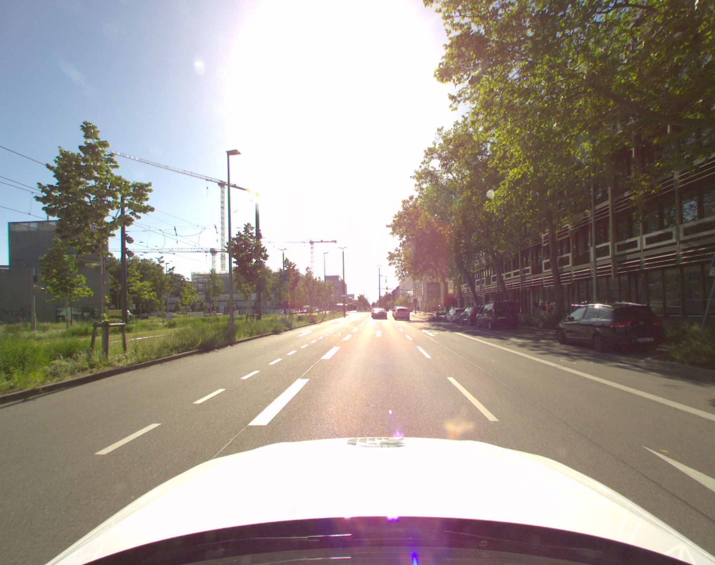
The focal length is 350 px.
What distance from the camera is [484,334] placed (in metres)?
18.4

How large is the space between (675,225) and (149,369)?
976 inches

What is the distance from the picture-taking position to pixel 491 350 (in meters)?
11.6

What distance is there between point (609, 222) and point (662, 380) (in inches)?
925

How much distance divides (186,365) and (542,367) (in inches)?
352

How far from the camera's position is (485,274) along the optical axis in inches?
1981

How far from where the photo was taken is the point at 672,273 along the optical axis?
2130cm

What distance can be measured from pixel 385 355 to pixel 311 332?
37.0 feet

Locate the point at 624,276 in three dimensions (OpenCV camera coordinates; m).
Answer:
(19.39, -0.41, 24.56)

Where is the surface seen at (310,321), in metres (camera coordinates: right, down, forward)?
(-4.43, 3.71, 33.23)

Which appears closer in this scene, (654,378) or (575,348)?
(654,378)

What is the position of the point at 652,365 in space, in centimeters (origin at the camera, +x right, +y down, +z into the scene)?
(757, 210, 850)

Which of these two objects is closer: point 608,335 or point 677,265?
point 608,335

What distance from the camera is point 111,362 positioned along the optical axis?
8912 mm

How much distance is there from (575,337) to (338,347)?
29.3ft

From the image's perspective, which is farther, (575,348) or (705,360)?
(575,348)

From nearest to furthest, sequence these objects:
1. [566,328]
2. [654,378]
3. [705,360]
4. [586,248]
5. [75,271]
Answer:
[654,378]
[705,360]
[566,328]
[75,271]
[586,248]

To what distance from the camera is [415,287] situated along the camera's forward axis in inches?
2938

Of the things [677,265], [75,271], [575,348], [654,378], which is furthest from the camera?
[75,271]

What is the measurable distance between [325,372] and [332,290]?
173 ft

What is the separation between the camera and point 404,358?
32.7ft

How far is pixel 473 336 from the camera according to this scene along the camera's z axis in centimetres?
1718

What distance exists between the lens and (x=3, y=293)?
122 feet
